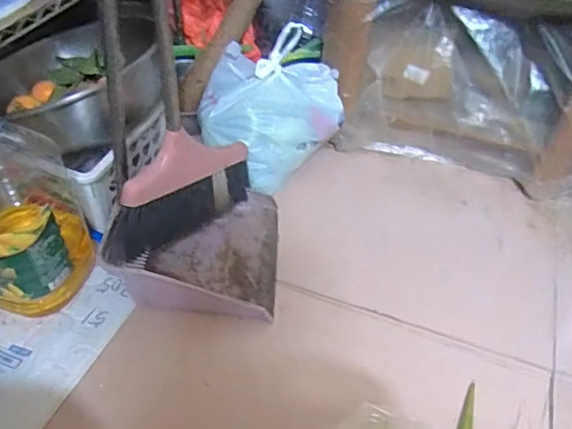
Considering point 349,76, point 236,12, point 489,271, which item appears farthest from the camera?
point 236,12

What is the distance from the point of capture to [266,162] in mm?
891

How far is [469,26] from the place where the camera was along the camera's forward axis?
2.804ft

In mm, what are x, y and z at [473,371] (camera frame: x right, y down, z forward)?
(256, 215, 714)

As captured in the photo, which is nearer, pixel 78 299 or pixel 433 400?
pixel 433 400

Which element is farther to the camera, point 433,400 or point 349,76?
point 349,76

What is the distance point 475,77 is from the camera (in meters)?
0.900

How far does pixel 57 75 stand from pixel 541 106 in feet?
2.654

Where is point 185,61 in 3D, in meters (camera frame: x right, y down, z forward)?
(-0.207, -0.315, 1.064)

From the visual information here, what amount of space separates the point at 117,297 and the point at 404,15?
25.62 inches

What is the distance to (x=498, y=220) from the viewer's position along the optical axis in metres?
0.914

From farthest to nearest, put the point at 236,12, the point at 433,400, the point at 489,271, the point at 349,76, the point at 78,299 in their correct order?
the point at 236,12, the point at 349,76, the point at 489,271, the point at 78,299, the point at 433,400

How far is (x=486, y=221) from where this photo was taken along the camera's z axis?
0.923 meters

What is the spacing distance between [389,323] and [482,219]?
328 millimetres

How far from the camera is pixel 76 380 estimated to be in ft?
2.243

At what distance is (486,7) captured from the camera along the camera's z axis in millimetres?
849

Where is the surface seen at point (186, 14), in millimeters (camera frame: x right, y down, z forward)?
(-204, -411, 1061)

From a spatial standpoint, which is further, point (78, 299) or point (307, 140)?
point (307, 140)

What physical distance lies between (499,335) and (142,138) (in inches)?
25.10

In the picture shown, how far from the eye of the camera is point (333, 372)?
0.701m

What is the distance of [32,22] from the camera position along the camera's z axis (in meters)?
0.714

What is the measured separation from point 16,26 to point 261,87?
36.3cm

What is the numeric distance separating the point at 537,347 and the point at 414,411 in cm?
22.1
